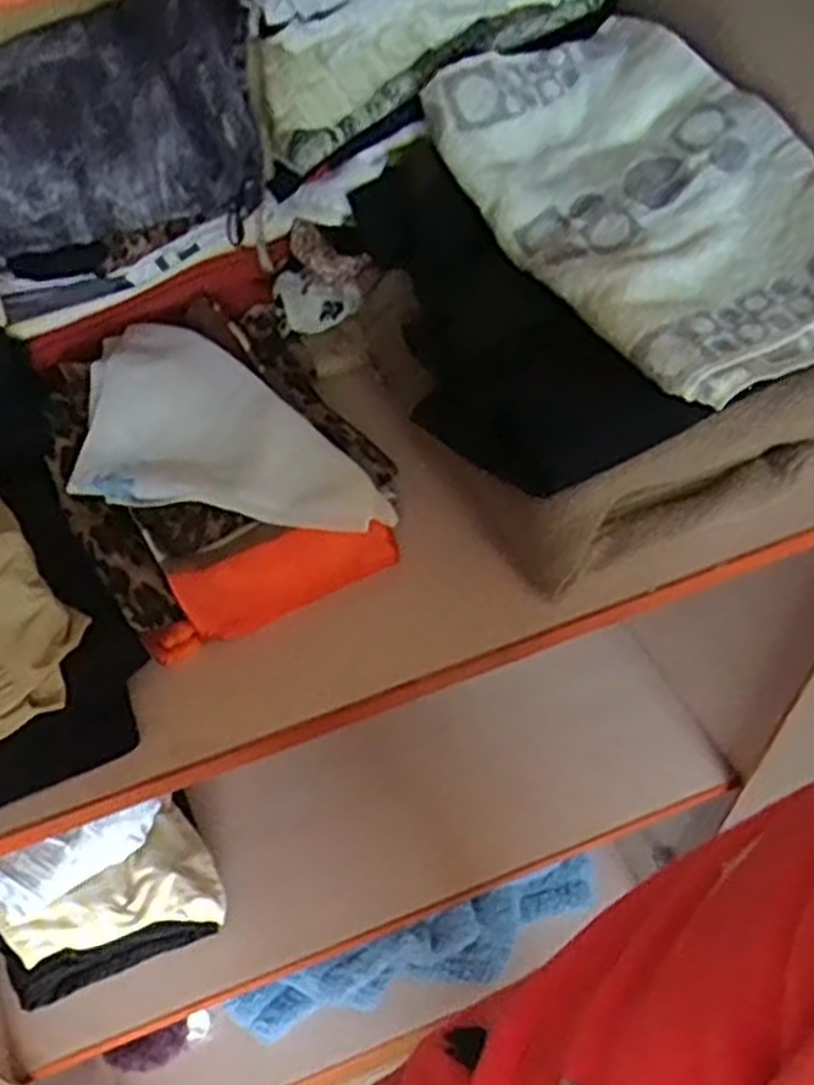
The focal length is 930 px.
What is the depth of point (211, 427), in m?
0.675
